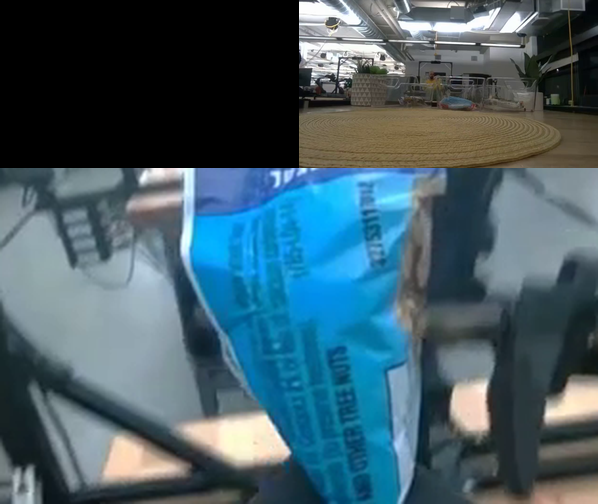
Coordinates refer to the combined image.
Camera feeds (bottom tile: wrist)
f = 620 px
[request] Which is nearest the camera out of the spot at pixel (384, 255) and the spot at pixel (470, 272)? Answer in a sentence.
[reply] The spot at pixel (384, 255) sits closer.
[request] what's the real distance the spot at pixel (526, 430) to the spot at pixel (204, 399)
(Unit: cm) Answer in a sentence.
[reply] That's roughly 202.6 cm.
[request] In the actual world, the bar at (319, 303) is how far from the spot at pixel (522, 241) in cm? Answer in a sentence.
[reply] They're about 339.3 cm apart.
